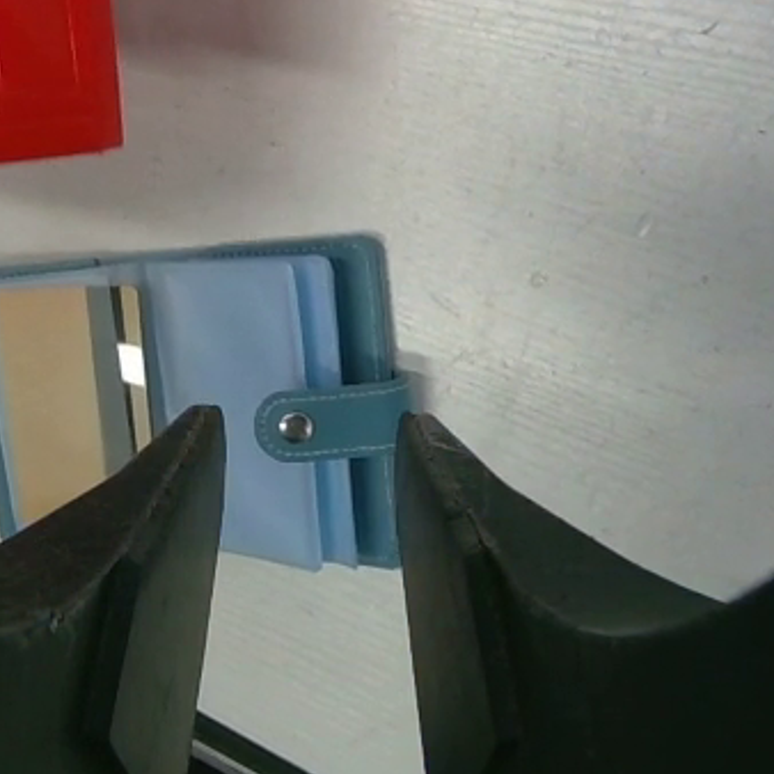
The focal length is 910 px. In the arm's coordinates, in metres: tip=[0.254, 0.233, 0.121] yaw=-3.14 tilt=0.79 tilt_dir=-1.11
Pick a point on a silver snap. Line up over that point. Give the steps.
Silver snap: at (296, 429)
Going straight down, the gripper lands at: (486, 308)
Gap right in the picture ≈ -0.048 m
Gap up in the picture ≈ -0.035 m
Picture right, in the arm's axes = (cos(yaw), sin(yaw)) = (cos(-3.14), sin(-3.14)) = (-1.000, -0.002)
Picture up, in the arm's axes = (-sin(yaw), cos(yaw)) = (0.002, -1.000)
Move = gap right × picture right + gap up × picture up = -0.048 × (-1.000, -0.002) + (-0.035) × (0.002, -1.000) = (0.048, 0.035) m
Goal = tip + move = (0.254, 0.233) + (0.048, 0.035) = (0.302, 0.268) m
Distance to move = √(0.048² + 0.035²) = 0.059 m
Already lined up (within 0.02 m)? 0.059 ≥ 0.02, so no
